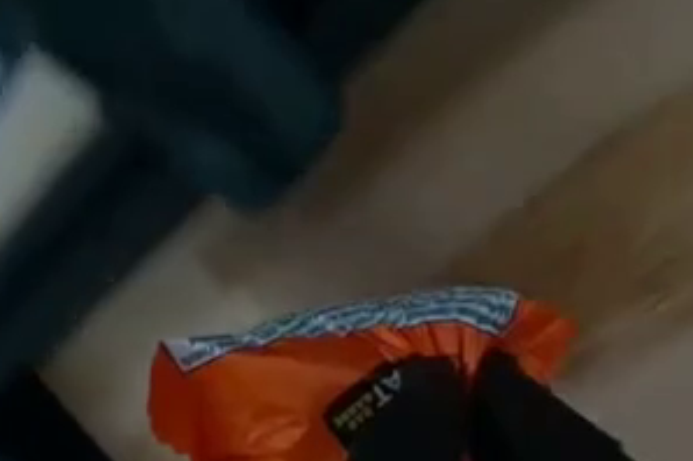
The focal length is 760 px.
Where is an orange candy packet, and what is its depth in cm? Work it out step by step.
Position in the image: (326, 383)
Opposite edges: (188, 458), (485, 289)
Apparent span = sqrt((485 - 188)**2 + (458 - 289)**2) = 342 px
True span ~ 5.1 cm
Depth = focal length * true span / apparent span = 760 * 5.1 / 342 = 11.3 cm
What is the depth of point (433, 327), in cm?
11.0
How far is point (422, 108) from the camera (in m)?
0.121
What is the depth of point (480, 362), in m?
0.101
